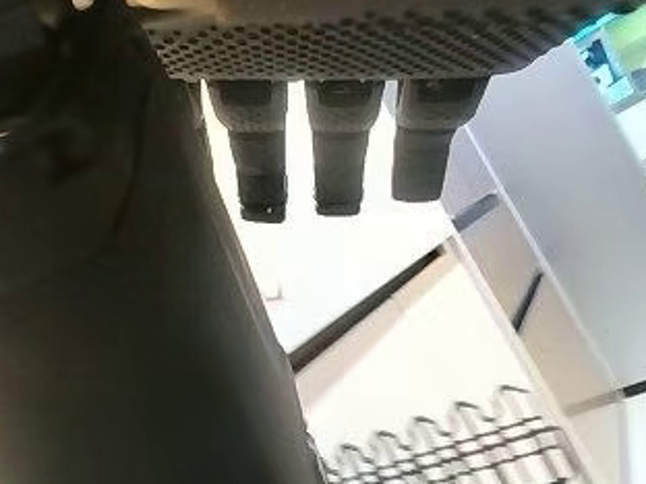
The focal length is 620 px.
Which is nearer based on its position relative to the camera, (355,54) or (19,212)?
(19,212)

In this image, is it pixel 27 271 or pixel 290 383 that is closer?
pixel 27 271

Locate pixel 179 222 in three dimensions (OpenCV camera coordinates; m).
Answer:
(-0.014, -0.002, 0.060)

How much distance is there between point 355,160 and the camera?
0.523ft

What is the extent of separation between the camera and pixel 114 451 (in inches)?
2.50

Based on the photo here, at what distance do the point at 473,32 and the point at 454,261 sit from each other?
1.074 metres

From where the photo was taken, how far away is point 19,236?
52 mm

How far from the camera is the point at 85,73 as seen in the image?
5.2 cm

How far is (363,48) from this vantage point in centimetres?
8.1

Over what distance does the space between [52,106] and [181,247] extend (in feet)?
0.056

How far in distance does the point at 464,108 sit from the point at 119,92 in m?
0.086

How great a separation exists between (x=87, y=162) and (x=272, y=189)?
114 millimetres

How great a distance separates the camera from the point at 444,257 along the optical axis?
1.090 metres

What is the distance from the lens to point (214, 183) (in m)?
0.067

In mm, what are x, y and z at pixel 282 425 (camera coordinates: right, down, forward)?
(-5, 23, 77)

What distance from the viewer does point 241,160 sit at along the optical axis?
156mm

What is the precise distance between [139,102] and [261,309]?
32 mm

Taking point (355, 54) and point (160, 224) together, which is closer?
point (160, 224)

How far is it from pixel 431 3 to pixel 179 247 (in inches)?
1.32

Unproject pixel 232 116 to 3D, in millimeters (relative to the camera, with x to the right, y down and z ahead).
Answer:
(-20, -27, 140)

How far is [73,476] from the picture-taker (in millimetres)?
64
